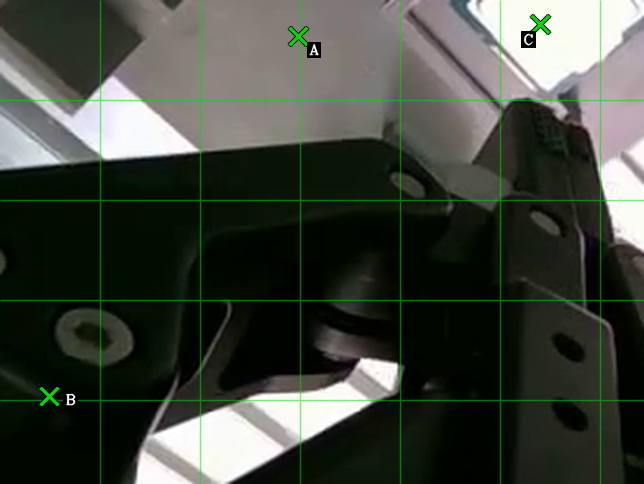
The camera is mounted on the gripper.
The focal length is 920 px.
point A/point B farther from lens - point A
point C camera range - 21 cm
